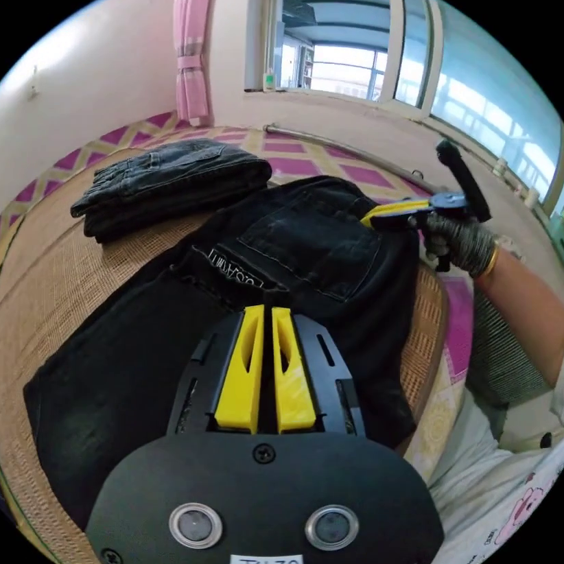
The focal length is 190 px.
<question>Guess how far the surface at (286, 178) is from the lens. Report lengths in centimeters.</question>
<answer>59.2 centimeters</answer>
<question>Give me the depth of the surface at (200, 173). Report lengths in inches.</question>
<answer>13.7 inches</answer>
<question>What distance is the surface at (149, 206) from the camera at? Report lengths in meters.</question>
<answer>0.321 meters</answer>
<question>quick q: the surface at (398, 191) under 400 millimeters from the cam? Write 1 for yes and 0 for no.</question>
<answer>0</answer>
